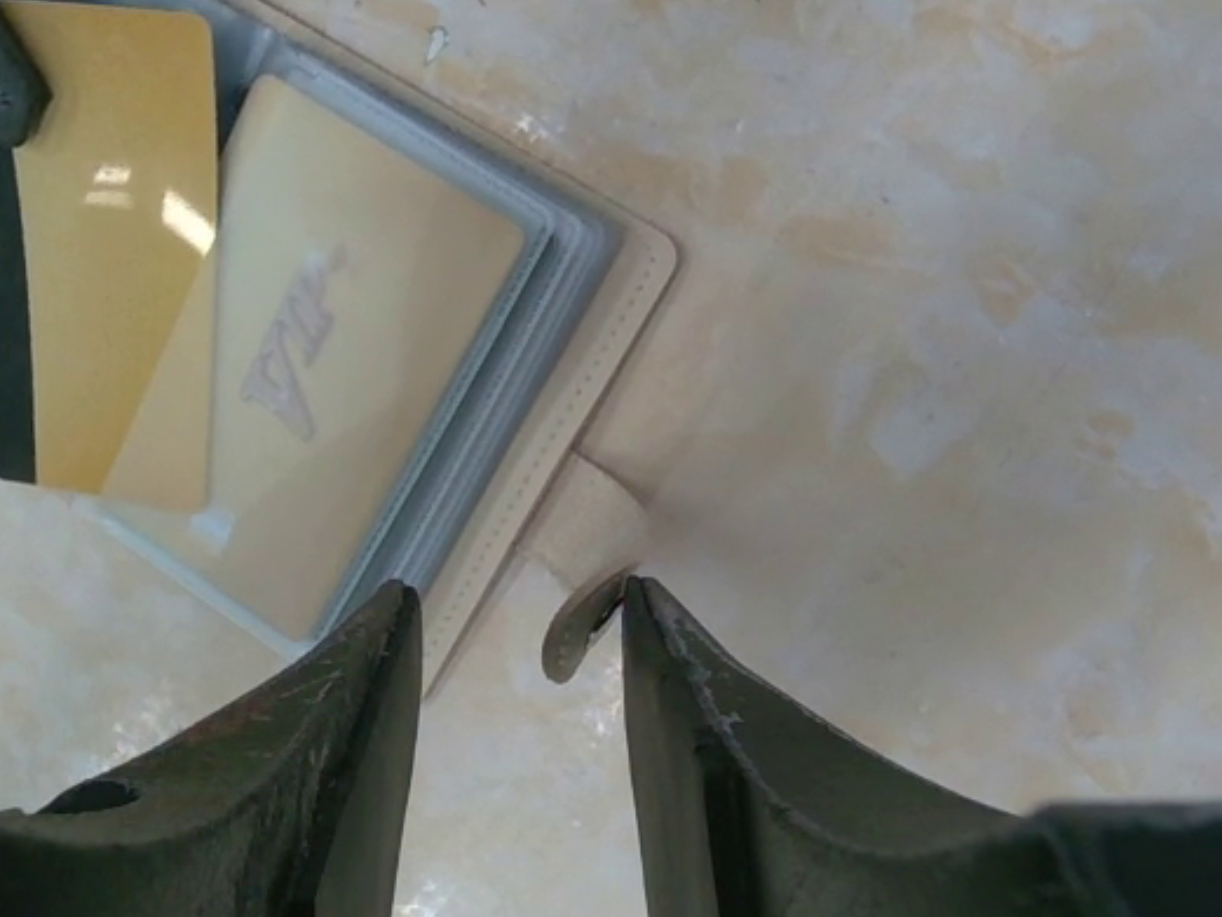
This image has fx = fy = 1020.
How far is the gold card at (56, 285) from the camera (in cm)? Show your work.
Physical size ≈ 8.4 cm
Edges: (53, 486), (62, 3)
Size in pixels = √((62 - 53)² + (486 - 3)²) = 483 px
Depth = focal length · physical size / size in pixels = 1020 · 8.4 / 483 = 17.7 cm
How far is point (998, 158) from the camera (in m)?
0.16
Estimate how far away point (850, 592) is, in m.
0.18
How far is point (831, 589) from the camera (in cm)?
18.1
